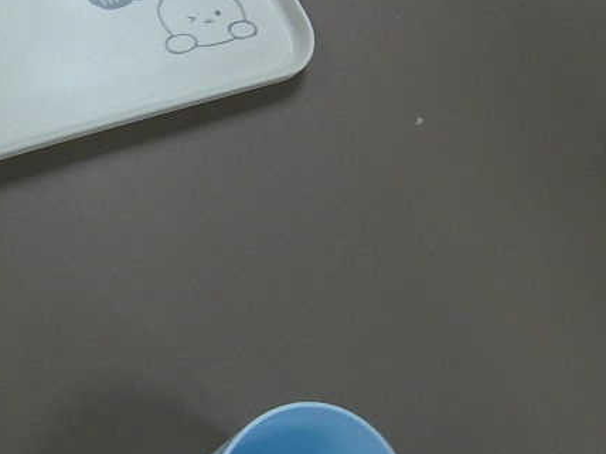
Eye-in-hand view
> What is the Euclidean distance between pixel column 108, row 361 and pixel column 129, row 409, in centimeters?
2.3 centimeters.
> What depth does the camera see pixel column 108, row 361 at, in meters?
0.289 meters.
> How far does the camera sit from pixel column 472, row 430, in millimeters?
351 millimeters.
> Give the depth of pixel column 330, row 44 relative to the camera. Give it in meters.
0.413 meters.
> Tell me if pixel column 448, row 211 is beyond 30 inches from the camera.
No.
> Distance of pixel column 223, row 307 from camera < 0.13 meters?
No.
